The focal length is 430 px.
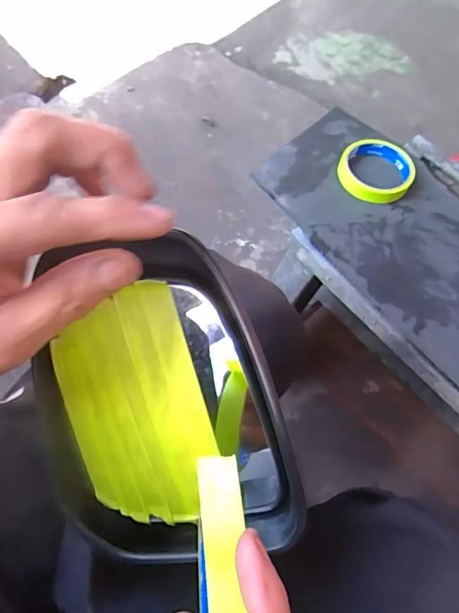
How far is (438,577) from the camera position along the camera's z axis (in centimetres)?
28.5

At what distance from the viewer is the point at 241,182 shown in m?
0.92

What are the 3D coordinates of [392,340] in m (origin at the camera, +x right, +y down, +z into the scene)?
(0.176, 0.037, 0.463)

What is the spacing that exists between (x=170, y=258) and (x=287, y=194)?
1.088ft

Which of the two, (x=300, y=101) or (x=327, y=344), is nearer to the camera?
(x=327, y=344)

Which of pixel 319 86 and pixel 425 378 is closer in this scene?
pixel 425 378

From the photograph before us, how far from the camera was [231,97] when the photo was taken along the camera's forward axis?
40.99 inches

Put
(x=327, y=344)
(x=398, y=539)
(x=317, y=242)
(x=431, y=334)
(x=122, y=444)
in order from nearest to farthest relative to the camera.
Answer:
(x=122, y=444) → (x=398, y=539) → (x=431, y=334) → (x=317, y=242) → (x=327, y=344)

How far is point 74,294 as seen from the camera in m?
0.18

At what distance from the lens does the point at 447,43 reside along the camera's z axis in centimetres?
122.4

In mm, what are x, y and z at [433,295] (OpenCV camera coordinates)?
(220, -12, 464)

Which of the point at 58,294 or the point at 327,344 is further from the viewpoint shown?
the point at 327,344

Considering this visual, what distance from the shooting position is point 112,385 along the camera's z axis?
10.26 inches

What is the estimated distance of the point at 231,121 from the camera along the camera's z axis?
1.02m

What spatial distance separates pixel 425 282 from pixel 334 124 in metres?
0.27

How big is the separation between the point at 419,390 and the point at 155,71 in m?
0.93

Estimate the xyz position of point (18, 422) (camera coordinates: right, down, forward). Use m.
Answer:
(-0.172, 0.095, 0.351)

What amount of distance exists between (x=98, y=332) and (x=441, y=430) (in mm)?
674

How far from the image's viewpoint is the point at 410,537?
0.31 metres

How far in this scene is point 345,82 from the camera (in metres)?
1.14

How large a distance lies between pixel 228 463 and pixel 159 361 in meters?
0.08

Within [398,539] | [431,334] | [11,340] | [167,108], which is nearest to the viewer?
[11,340]
